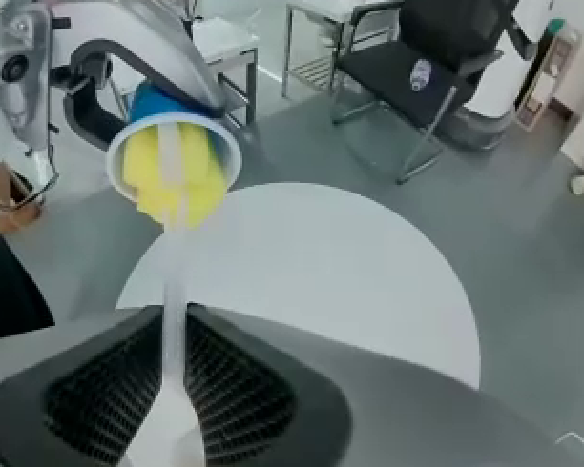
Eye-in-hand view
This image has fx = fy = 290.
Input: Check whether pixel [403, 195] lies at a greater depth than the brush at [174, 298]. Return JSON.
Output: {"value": true}
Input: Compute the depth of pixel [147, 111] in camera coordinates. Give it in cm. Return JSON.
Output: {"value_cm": 13}
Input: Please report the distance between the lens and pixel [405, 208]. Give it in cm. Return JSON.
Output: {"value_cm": 140}
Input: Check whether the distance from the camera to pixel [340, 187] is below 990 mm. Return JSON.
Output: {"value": false}
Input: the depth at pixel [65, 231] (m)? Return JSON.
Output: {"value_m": 1.08}
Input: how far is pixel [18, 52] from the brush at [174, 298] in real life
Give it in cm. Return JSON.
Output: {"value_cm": 15}
